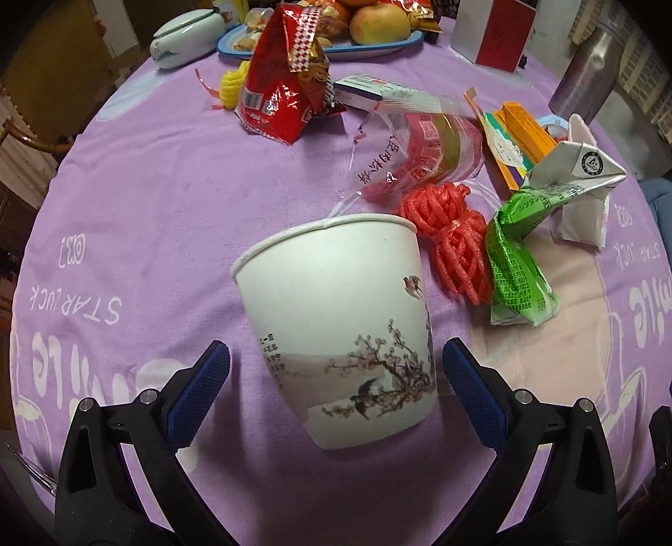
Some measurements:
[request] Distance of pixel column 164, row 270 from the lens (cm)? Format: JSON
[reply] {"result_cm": 13.9}
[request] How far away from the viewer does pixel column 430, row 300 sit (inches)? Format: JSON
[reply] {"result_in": 5.1}
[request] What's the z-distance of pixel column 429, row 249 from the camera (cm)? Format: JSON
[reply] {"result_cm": 14.0}
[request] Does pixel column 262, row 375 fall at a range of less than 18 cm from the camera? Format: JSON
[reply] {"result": true}
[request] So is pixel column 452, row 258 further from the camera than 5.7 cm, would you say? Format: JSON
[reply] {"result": true}
